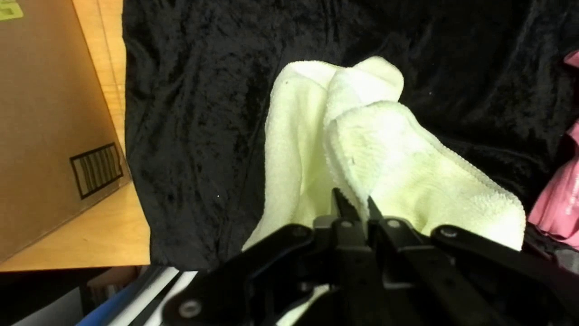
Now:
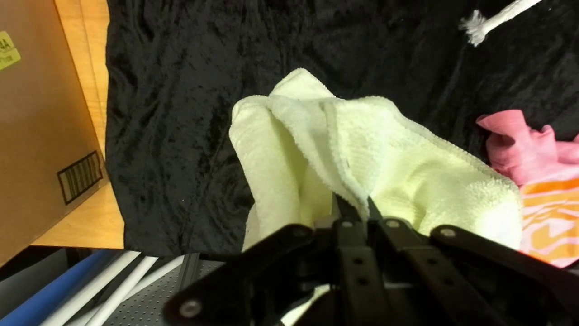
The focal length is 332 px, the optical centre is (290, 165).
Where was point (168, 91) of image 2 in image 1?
[195, 62]
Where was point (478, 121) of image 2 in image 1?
[571, 57]
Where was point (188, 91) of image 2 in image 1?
[218, 60]
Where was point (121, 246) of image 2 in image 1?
[147, 261]
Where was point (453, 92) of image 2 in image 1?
[533, 27]
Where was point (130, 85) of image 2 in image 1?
[151, 60]
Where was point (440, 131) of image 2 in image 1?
[522, 78]
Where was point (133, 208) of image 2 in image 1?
[160, 211]
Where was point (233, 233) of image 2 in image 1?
hidden
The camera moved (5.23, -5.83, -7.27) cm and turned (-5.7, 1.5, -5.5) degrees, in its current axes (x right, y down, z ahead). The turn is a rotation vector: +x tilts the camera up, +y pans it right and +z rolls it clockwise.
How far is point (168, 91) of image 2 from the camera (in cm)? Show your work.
In image 1: (195, 62)
Lens distortion: small
With the camera's turn undone = (195, 62) rotated by (5.7, -1.5, 5.5) degrees = (194, 14)
Parallax in y = 14 - 91 = -77 px
Pixels from centre = 14 - 165 = -151 px
Depth = (focal length * move down - pixels from centre * move ahead) / parallax = (332 * (-5.83) - (-151) * (-7.27)) / (-77) = (-1935.56 - 1097.77) / (-77) = -3033.33 / (-77) = 39.4 cm
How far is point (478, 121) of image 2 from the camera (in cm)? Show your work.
In image 1: (571, 57)
Lens distortion: small
With the camera's turn undone = (571, 57) rotated by (5.7, -1.5, 5.5) degrees = (576, 50)
Parallax in x = 576 - 478 = 98 px
Pixels from centre = 576 - 290 = 286 px
Depth = (focal length * move right - pixels from centre * move ahead) / parallax = (332 * 5.23 - 286 * (-7.27)) / 98 = (1736.36 - (-2079.22)) / 98 = 3815.58 / 98 = 38.9 cm
